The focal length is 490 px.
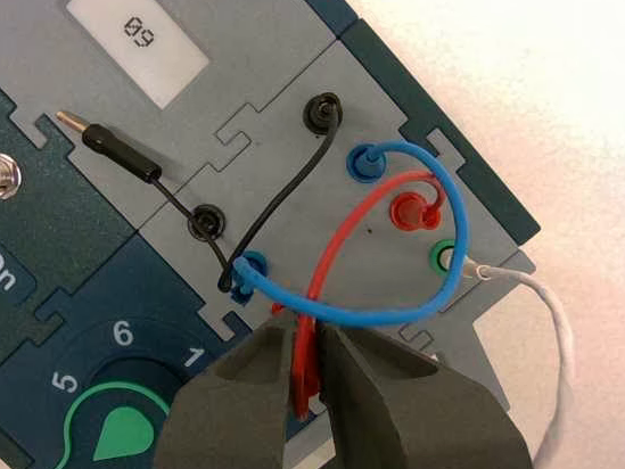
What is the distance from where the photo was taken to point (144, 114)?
0.171 metres

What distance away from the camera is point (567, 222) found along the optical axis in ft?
0.890

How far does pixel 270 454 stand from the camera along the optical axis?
0.069 meters

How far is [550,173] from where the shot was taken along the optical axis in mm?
267

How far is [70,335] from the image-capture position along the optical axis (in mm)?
181

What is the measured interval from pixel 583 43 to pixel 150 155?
0.225 meters

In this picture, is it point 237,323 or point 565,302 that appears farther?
point 565,302

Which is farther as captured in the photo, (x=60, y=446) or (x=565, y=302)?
(x=565, y=302)

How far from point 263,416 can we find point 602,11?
27.6 centimetres

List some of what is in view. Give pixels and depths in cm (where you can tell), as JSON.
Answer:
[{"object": "black cable", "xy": [277, 199]}, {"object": "loose black plug", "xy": [117, 154], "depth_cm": 15.9}, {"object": "blue looped wire", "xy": [446, 296]}, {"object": "white wire", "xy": [559, 337]}, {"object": "green knob", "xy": [113, 437], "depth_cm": 16.5}, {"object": "red wire", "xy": [344, 229]}]

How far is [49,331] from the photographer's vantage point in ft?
0.591

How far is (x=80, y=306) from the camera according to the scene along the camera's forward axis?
0.179 metres

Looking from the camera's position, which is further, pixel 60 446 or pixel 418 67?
pixel 418 67

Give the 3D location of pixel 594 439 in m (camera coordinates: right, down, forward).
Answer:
(0.164, 0.120, 0.291)

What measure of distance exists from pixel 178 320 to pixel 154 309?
10 mm

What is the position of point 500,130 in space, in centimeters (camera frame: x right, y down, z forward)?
(9.9, -5.5, 26.3)

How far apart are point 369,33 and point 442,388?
0.419ft

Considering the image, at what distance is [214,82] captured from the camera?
0.558 feet
